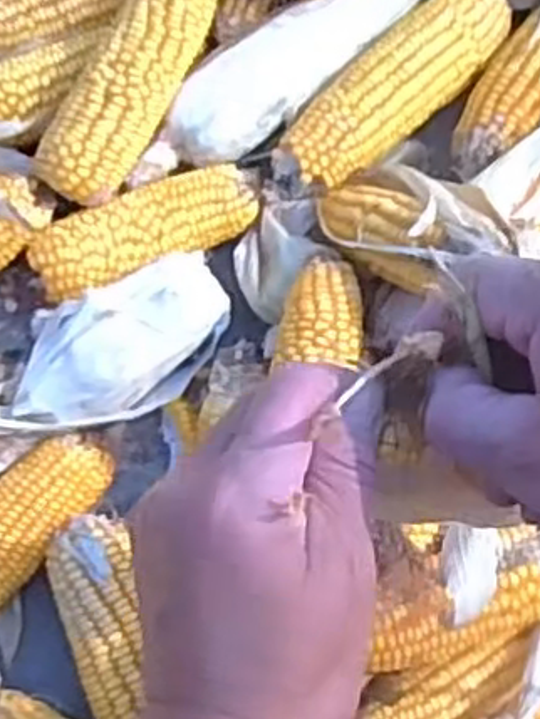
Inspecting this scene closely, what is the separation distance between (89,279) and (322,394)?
33.1 cm

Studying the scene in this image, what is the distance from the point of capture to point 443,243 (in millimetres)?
541

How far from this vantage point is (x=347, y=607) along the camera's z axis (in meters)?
0.299

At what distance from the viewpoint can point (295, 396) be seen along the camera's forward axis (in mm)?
311

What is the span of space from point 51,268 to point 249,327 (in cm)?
11.4

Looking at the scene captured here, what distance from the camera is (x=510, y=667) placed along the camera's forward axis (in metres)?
0.531

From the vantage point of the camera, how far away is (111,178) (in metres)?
0.623

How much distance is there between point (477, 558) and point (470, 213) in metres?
0.192

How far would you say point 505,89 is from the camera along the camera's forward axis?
629mm

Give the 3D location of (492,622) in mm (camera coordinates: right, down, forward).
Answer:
(107, 127, 508)

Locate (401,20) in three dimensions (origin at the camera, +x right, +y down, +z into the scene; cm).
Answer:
(8.0, -20.6, 64.8)

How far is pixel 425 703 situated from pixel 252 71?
1.220 ft

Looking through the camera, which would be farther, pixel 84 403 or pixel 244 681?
pixel 84 403

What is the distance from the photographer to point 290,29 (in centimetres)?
65.3

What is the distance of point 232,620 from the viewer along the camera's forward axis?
0.971 feet

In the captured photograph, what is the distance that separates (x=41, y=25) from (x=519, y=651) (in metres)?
0.457

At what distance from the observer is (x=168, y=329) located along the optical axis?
600mm

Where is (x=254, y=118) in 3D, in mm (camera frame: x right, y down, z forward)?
(-8, -143, 642)

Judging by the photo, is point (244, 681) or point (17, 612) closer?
point (244, 681)

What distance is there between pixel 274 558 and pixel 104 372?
0.318 m
